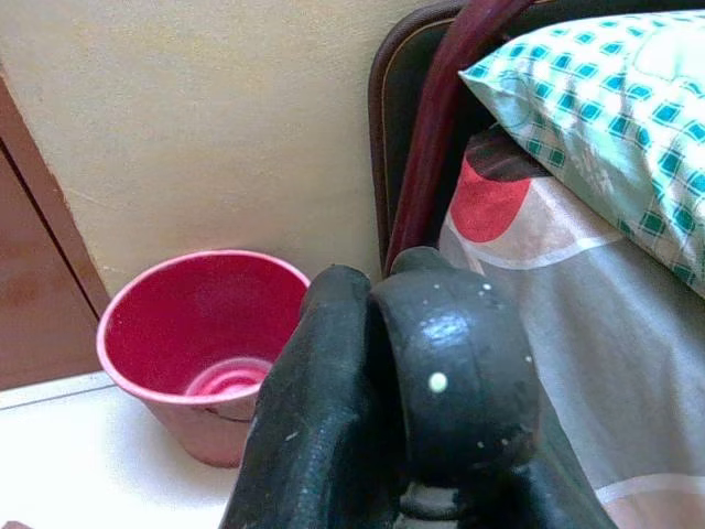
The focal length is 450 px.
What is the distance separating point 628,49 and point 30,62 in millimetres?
565

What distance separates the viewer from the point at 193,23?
0.47 m

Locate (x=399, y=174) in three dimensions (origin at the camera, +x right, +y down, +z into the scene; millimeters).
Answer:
(61, -115, 620)

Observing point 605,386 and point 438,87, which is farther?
point 438,87

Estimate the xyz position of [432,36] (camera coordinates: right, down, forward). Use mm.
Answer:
(87, -249, 503)

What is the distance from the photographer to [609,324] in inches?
13.81

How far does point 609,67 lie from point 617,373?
0.792 feet

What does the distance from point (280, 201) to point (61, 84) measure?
0.947 ft

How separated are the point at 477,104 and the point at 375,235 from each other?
0.30 m

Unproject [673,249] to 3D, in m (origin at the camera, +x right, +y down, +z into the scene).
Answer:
(0.218, -0.005, 0.304)

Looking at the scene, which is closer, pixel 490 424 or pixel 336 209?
pixel 490 424

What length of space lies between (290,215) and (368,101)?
204mm

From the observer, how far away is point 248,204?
63.8 cm

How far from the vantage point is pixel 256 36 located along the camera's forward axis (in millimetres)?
493

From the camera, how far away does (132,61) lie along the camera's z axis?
1.570 feet

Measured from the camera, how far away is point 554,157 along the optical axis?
400 mm

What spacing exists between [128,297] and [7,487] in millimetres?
371

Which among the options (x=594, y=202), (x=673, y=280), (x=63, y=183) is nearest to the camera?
(x=673, y=280)

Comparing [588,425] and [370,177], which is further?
[370,177]

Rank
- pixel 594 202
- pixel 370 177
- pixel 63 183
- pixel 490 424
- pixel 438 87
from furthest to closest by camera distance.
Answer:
pixel 370 177
pixel 63 183
pixel 438 87
pixel 594 202
pixel 490 424

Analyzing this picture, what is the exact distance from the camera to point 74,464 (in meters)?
0.70

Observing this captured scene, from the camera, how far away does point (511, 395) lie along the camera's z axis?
6.6cm

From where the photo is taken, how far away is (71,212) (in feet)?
1.90
